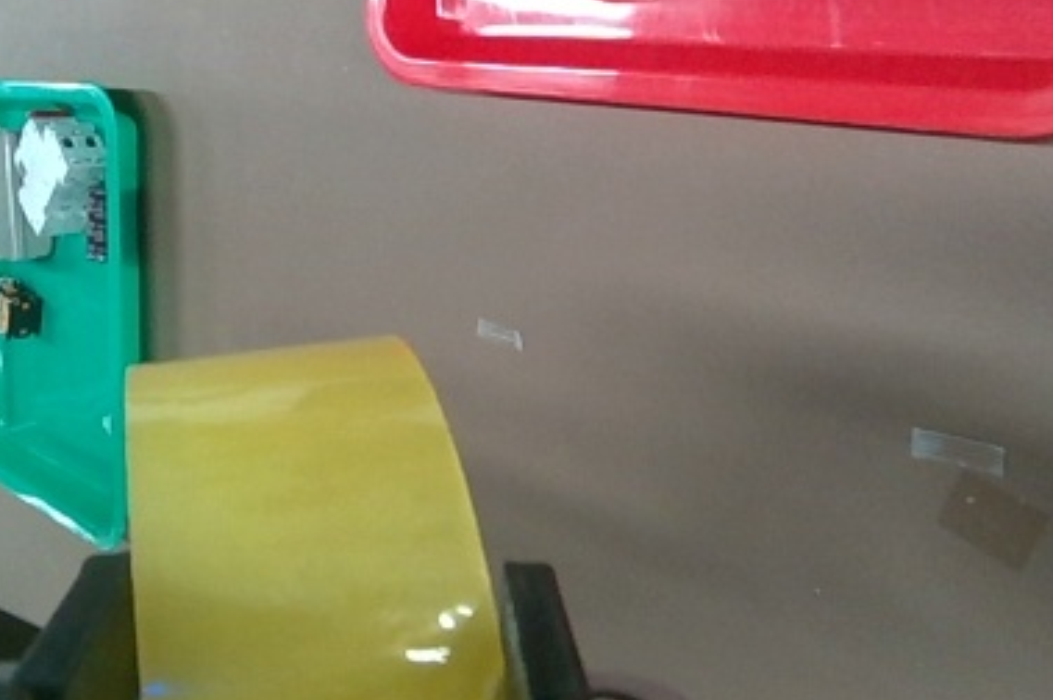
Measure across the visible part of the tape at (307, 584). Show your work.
True size ≈ 4.8 cm
Edges: (137, 631), (498, 608)
Size in pixels = √((498 − 137)² + (631 − 608)²) = 362 px
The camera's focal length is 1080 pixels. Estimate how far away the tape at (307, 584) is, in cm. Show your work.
Distance from the camera = focal length × true size / size in pixels = 1080 × 4.8 / 362 = 14.3 cm
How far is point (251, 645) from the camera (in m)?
0.140
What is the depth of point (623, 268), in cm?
46.9
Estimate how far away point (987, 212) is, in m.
0.362
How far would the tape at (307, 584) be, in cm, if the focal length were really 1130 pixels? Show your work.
Distance from the camera = focal length × true size / size in pixels = 1130 × 4.8 / 362 = 15.0 cm
